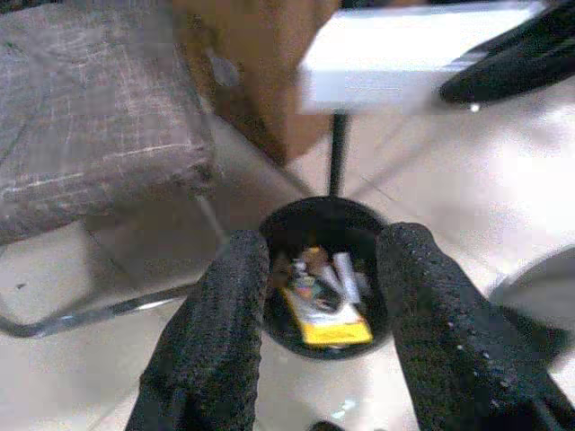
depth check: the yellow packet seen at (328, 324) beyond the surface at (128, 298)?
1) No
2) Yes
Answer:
1)
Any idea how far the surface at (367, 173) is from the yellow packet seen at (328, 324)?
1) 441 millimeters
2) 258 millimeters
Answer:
1)
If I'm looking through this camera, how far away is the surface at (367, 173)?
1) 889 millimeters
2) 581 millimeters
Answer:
1)
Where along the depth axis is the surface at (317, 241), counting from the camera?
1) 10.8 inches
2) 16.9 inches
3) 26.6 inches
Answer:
3)
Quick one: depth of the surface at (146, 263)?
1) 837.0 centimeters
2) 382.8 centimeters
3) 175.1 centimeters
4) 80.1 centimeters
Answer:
4)
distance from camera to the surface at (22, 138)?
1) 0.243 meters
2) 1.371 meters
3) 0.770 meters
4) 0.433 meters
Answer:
4)
